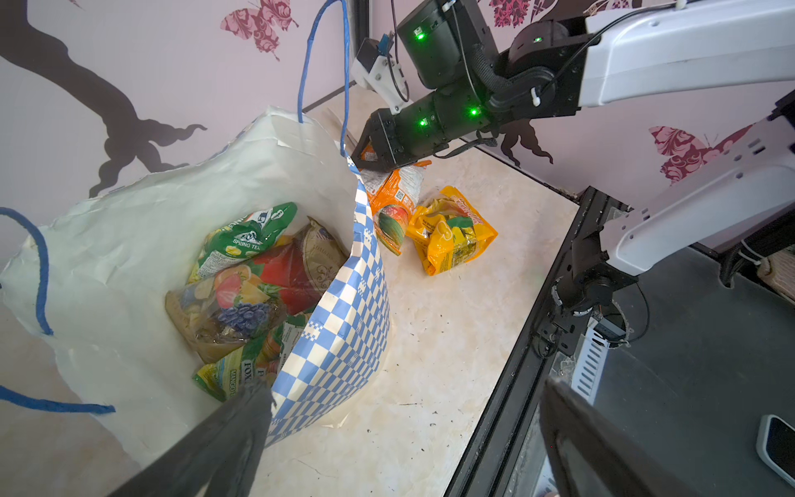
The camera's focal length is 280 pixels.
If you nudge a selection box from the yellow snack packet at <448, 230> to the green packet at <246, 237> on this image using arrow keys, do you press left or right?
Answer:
left
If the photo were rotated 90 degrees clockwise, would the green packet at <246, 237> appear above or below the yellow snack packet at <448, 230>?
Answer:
above
